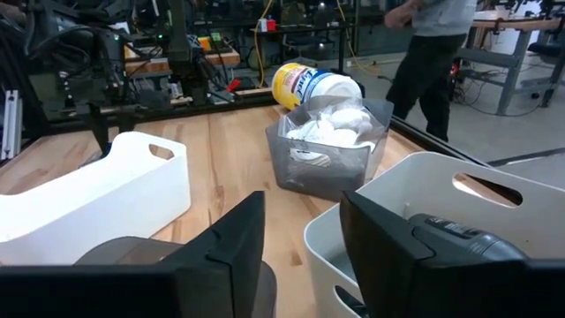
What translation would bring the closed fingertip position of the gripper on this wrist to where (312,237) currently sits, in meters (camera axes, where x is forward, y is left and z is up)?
(0.107, -0.014, -0.042)

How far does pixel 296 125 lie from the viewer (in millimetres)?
433

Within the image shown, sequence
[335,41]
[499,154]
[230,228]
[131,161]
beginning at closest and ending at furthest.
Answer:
[230,228] < [131,161] < [499,154] < [335,41]

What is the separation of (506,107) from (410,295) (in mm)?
3695

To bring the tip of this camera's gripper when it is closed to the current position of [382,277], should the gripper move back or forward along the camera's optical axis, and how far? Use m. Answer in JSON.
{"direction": "back", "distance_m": 0.036}

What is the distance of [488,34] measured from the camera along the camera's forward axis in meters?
3.232

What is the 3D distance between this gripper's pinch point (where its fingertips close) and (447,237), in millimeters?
207

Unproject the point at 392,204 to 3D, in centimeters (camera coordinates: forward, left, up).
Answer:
(30.2, -11.7, -5.0)

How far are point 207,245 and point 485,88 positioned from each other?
4.196 m

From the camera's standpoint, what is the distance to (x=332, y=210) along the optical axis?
0.228 meters

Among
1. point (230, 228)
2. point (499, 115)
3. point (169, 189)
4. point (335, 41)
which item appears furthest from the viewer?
point (335, 41)

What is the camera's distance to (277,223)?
343 millimetres

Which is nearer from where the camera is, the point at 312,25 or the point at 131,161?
the point at 131,161

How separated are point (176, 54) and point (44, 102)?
337 millimetres

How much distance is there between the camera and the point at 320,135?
1.292 feet

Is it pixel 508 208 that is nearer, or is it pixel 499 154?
pixel 508 208

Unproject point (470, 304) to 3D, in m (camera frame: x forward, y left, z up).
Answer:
(0.045, -0.030, -0.023)

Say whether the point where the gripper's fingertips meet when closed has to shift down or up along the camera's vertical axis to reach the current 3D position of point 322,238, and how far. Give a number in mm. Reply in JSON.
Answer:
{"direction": "down", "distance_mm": 46}

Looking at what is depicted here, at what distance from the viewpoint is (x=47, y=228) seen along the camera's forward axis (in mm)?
238

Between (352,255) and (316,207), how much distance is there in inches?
10.85

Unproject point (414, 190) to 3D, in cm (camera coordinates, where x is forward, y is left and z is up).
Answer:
(31.7, -14.8, -3.7)

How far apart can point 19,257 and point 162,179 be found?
0.433ft

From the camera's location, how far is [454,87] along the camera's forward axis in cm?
343.7

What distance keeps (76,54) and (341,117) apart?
1.337 ft

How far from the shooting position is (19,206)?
0.290 metres

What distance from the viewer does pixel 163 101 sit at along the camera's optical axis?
1.641 feet

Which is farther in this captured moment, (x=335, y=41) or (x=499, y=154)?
(x=335, y=41)
